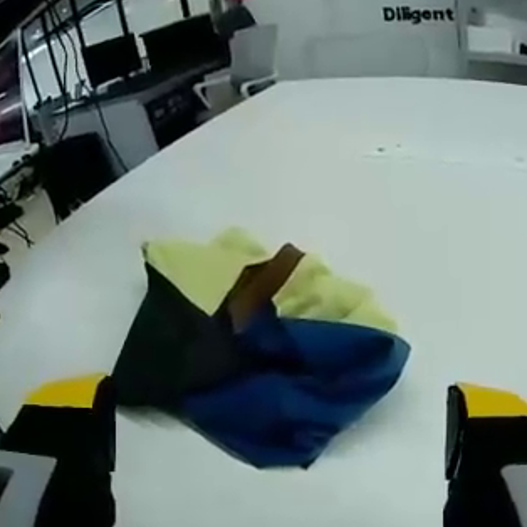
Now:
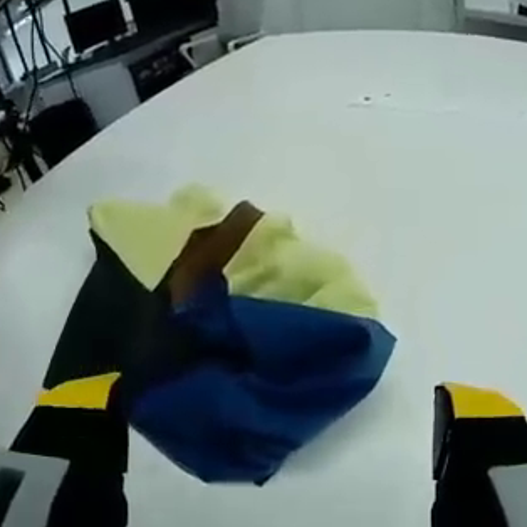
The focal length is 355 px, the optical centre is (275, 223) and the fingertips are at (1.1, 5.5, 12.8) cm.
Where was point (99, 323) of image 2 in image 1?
[157, 341]
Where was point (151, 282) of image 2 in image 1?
[210, 308]
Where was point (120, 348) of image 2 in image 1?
[178, 361]
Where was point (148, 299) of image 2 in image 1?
[207, 322]
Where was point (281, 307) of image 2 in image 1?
[321, 325]
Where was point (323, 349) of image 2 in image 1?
[356, 356]
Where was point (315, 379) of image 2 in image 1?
[350, 378]
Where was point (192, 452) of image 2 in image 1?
[248, 443]
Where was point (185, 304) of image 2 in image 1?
[244, 325]
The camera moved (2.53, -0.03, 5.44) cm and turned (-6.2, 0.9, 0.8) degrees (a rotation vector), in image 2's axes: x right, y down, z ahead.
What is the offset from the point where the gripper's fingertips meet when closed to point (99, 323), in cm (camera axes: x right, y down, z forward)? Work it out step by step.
Same point in image 1: (157, 341)
Lens distortion: too large to triangulate
Depth ≈ 21.4 cm
Right of the camera ≈ -12.0 cm
Down from the camera ≈ 6.8 cm
From the fingertips = (right, down, depth) - fingertips = (-12.0, 6.8, 21.4) - (1.1, 5.5, 12.8) = (-13.1, 1.3, 8.6) cm
Is that point where the fingertips would close? no
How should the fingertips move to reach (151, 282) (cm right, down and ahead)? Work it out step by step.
Same point in image 1: (210, 308)
Lens distortion: too large to triangulate
Depth ≈ 21.7 cm
Right of the camera ≈ -8.0 cm
Down from the camera ≈ 3.9 cm
From the fingertips = (right, down, depth) - fingertips = (-8.0, 3.9, 21.7) - (1.1, 5.5, 12.8) = (-9.1, -1.6, 8.9) cm
Is that point where the fingertips would close? no
